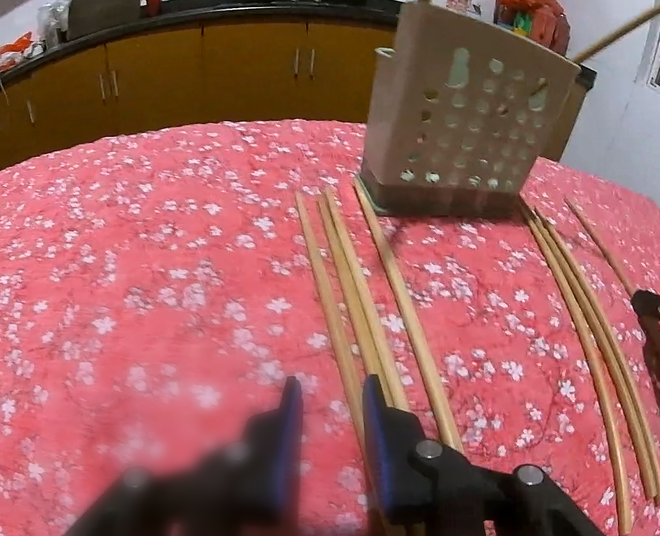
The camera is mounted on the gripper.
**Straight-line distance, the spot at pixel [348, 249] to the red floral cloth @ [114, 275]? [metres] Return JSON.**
{"value_m": 0.137}

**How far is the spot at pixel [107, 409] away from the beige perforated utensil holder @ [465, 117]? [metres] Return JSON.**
{"value_m": 0.244}

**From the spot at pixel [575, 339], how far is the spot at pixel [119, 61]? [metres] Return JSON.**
{"value_m": 1.451}

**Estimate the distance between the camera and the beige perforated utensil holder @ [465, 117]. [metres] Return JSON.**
{"value_m": 0.181}

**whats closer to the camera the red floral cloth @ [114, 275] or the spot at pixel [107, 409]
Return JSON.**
{"value": "spot at pixel [107, 409]"}

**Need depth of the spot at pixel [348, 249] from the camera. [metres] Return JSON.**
{"value_m": 0.192}

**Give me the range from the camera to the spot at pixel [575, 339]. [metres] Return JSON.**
{"value_m": 0.165}

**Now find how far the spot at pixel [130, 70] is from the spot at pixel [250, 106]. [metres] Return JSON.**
{"value_m": 0.514}

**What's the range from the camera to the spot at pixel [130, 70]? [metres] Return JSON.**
{"value_m": 0.943}

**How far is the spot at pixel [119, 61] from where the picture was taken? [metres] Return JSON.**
{"value_m": 0.901}

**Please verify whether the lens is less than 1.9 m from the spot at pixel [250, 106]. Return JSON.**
{"value": true}

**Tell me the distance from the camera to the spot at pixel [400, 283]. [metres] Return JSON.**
{"value_m": 0.174}

